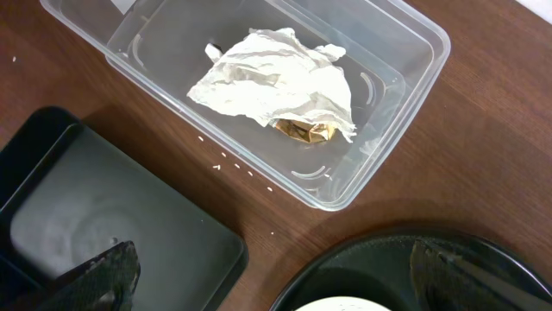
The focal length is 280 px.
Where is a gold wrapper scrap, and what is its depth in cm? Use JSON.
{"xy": [309, 133], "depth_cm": 29.9}
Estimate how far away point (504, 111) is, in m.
0.341
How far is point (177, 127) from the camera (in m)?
0.332
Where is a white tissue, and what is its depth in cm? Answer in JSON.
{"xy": [274, 80], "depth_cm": 29.3}
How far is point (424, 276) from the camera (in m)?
0.087
